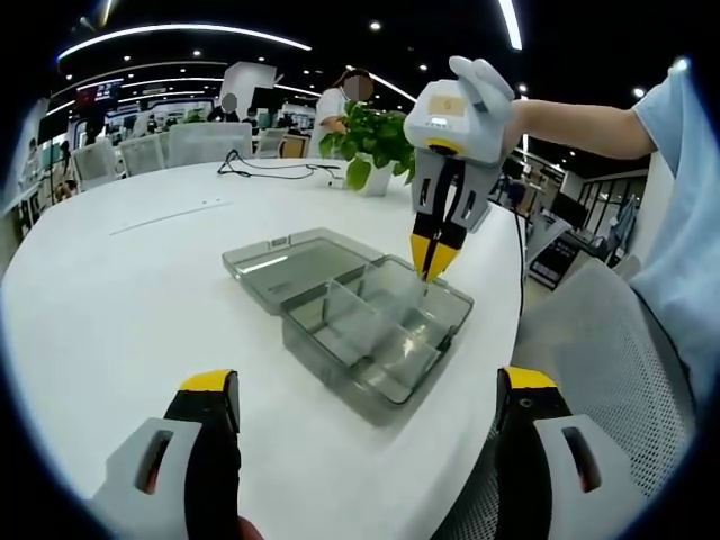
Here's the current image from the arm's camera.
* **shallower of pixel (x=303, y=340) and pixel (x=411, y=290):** pixel (x=303, y=340)
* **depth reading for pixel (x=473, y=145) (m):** 0.130
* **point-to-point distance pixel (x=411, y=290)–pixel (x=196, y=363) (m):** 0.239
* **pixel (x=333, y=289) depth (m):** 0.207
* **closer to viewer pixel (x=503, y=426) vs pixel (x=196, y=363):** pixel (x=503, y=426)
